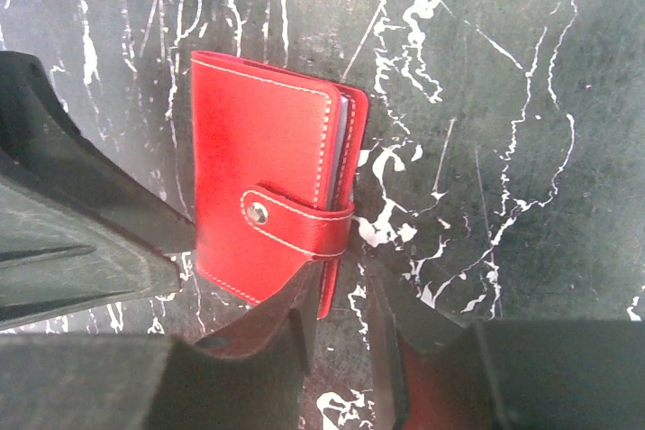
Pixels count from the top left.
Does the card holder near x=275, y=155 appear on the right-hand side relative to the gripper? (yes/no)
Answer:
no
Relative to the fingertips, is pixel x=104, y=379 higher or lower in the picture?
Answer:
lower
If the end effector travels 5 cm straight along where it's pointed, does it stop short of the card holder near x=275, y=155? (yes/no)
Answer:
no
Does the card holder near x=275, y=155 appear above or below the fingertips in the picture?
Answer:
above
